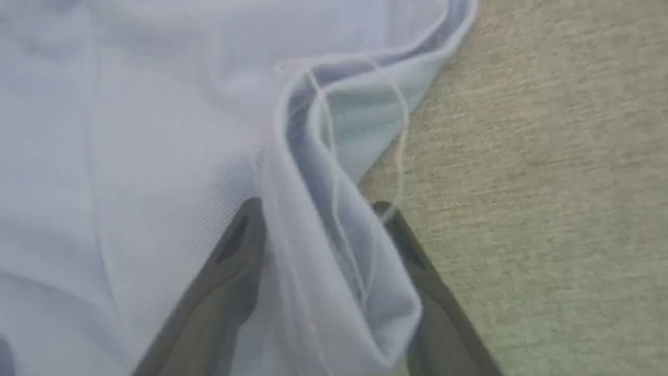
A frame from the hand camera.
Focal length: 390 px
> How far is the surface at (529, 375) from where the picture was taken in inches?
3.9
> Compute the depth of the surface at (595, 53) in camera coordinates. In inches, please.
3.9
> Work out how far the surface at (552, 120) is from the camera's viewpoint. In inches, please.
3.9
> How far from the camera would you say the surface at (208, 63) is in inches?
4.5
